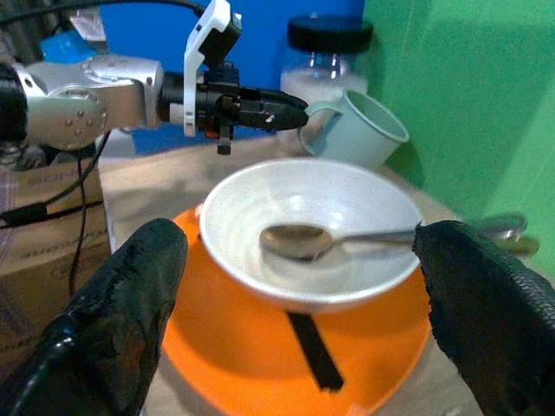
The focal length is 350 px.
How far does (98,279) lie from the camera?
0.219 ft

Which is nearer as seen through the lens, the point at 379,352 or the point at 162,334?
the point at 162,334

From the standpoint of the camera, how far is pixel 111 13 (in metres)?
0.374

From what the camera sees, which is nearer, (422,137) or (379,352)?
(379,352)

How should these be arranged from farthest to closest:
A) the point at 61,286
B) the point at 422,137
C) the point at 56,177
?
the point at 56,177 → the point at 61,286 → the point at 422,137

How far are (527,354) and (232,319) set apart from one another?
8.86 inches

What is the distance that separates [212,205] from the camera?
0.276 m

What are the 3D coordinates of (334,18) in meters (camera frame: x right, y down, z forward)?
(0.069, -0.223, 0.418)

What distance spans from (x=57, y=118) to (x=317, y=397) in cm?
26.8

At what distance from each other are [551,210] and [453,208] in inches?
3.85

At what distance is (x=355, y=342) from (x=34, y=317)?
0.678 meters

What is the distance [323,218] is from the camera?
12.34 inches

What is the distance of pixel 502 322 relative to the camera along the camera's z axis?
0.217 ft

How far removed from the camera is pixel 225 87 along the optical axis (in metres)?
0.305

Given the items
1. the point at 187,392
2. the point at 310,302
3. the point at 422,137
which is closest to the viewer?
the point at 310,302

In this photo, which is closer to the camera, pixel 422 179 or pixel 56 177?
pixel 422 179

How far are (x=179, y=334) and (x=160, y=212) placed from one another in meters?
0.161

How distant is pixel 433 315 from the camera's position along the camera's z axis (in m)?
0.092

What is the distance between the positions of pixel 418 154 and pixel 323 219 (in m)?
0.175

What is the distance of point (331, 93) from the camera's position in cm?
40.6

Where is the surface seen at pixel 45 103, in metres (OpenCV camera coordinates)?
(-0.167, -0.073, 0.252)

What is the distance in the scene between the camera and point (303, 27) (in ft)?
1.218

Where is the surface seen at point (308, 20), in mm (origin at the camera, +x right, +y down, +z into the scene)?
(36, -212, 402)
